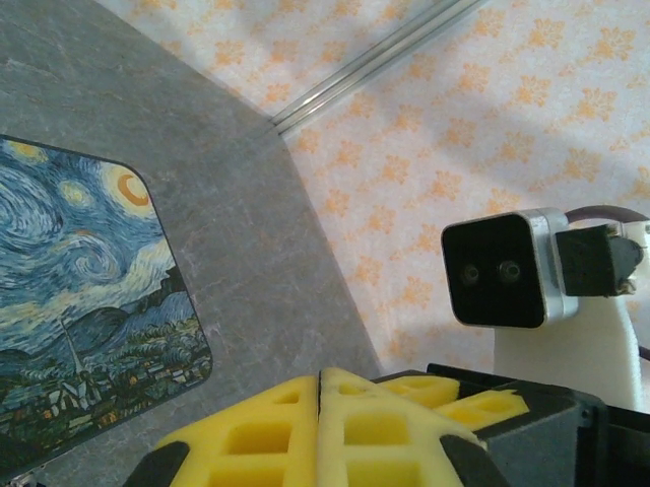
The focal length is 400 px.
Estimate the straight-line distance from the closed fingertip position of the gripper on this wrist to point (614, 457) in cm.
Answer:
9.1

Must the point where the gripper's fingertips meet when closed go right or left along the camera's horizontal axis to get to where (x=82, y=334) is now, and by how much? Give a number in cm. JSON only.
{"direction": "left", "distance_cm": 9.4}

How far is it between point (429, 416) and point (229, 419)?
3.5 cm

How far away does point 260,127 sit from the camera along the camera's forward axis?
677 millimetres

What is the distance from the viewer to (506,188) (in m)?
0.63

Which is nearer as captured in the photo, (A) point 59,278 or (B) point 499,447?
(B) point 499,447

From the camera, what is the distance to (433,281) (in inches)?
26.26

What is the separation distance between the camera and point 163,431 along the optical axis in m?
0.25

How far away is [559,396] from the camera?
11.2 centimetres

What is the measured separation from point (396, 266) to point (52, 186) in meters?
0.58

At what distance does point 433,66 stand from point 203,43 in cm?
38.9

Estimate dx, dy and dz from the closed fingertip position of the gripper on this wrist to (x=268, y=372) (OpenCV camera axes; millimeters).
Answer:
(-50, 86, 282)

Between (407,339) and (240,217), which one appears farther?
(407,339)

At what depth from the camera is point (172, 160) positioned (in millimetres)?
402

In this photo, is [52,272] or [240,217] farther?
[240,217]

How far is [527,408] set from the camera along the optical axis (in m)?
0.10

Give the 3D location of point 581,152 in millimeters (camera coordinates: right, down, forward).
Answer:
(393, -138, 596)

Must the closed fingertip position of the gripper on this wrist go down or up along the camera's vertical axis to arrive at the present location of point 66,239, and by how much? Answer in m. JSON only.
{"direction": "up", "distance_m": 0.037}

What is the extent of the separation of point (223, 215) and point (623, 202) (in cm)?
55.7

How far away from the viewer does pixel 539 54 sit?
2.070 ft

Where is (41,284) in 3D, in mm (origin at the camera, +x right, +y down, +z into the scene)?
(-105, 15, 149)

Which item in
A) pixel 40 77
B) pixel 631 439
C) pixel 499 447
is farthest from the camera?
pixel 40 77

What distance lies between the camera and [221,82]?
0.63 m

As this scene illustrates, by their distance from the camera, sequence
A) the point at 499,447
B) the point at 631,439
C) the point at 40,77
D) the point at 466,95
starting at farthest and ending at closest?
the point at 466,95, the point at 40,77, the point at 631,439, the point at 499,447

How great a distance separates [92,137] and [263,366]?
0.24 meters

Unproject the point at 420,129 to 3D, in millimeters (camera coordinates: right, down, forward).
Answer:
(177, -202, 699)

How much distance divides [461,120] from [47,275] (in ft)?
2.17
